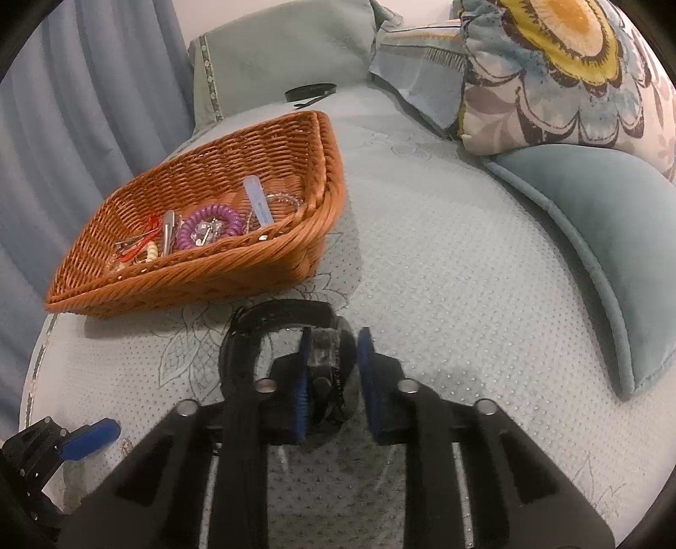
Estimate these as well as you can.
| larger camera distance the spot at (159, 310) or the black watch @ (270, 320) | The spot at (159, 310). |
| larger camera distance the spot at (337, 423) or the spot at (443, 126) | The spot at (443, 126). |
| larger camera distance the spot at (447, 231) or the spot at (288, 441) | The spot at (447, 231). |
